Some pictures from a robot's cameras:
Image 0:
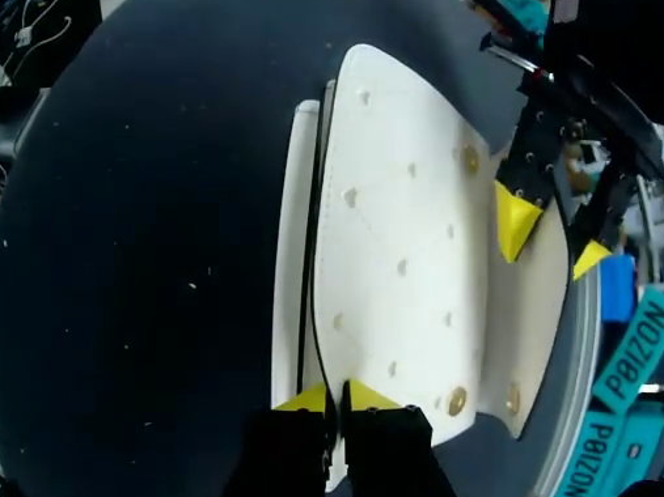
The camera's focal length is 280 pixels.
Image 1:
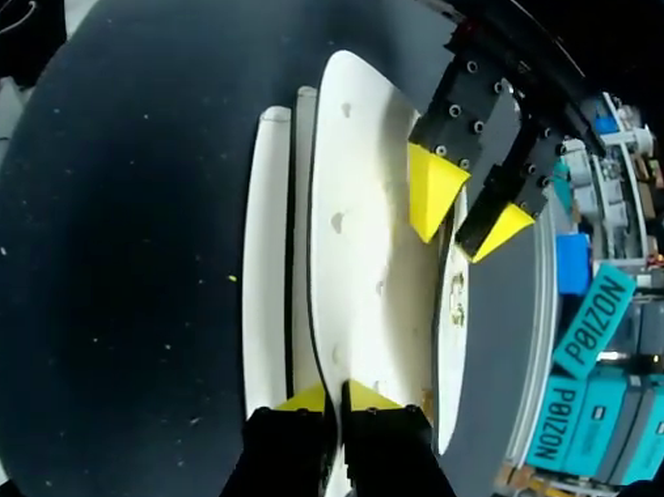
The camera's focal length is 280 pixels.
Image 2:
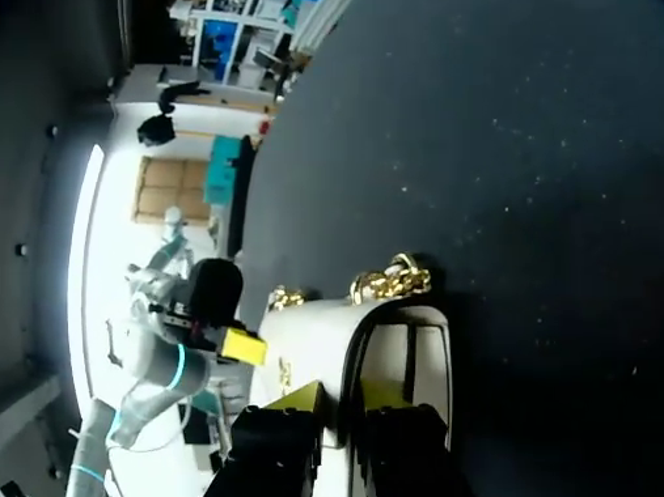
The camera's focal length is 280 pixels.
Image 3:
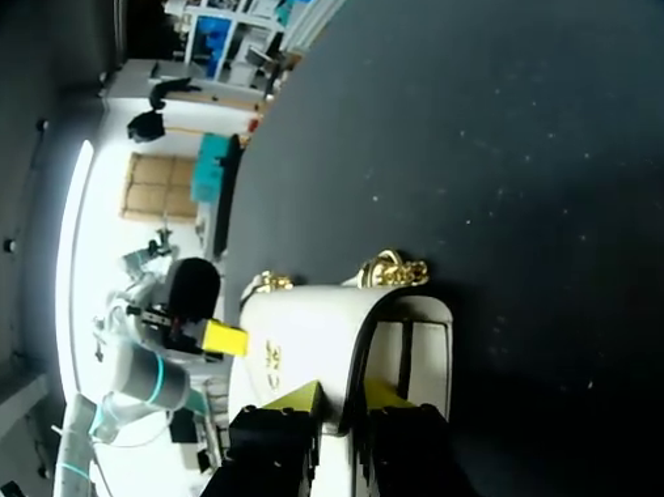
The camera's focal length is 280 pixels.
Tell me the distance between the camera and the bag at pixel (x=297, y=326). 0.146 meters
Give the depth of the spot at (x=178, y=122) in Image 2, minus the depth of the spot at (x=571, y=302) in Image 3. 2.844 meters
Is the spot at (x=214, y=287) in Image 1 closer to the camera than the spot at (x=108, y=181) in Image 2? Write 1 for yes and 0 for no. 1
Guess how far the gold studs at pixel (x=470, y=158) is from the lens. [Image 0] 0.172 meters
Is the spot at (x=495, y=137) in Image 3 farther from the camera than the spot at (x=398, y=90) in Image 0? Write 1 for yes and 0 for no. 0
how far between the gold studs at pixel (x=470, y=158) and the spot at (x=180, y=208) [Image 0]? 0.183 meters
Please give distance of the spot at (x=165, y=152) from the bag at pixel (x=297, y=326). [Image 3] 3.569 meters
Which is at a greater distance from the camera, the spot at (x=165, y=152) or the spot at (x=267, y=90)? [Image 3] the spot at (x=165, y=152)
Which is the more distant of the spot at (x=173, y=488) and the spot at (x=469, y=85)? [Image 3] the spot at (x=173, y=488)
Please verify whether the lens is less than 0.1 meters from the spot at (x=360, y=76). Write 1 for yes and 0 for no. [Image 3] 0
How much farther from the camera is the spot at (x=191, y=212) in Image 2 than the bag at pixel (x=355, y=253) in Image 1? 2.762 meters
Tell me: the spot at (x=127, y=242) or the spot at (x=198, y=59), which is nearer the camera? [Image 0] the spot at (x=127, y=242)
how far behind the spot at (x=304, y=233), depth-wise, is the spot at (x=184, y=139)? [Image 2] 2.539 meters
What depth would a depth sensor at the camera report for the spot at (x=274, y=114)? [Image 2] 3.190 meters
